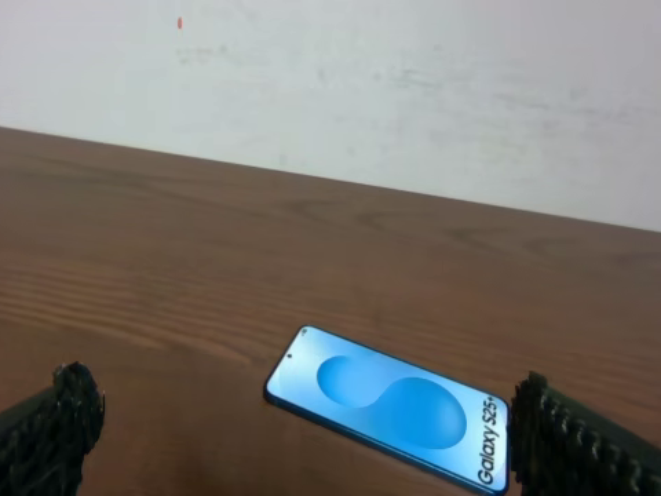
How much extra depth does point x=317, y=141 have over point x=114, y=460?
Answer:
Looks like 35.6 centimeters.
closer one? point x=652, y=145 / point x=172, y=473
Answer:
That's point x=172, y=473.
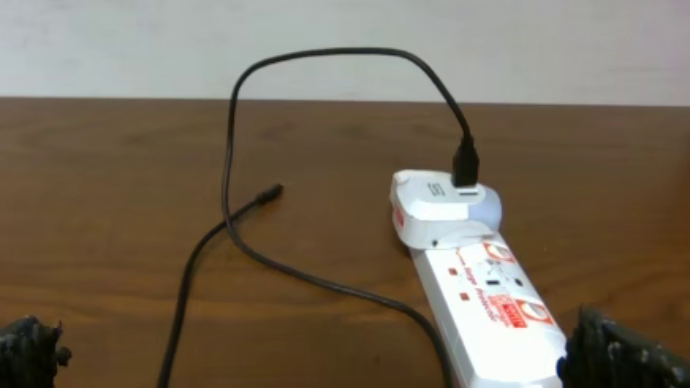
How much extra depth does point x=358, y=216 have over point x=312, y=369?
Answer:
Looks like 12.6 centimeters.
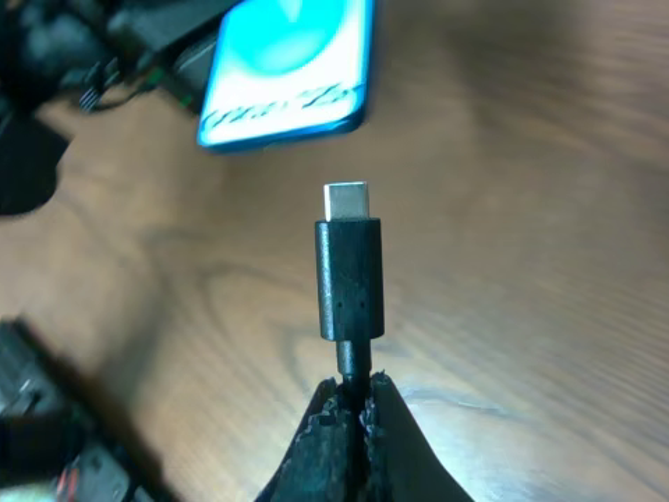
How much extra depth does point x=311, y=262 have over point x=538, y=127?
Answer:
Looks like 5.9 centimeters.
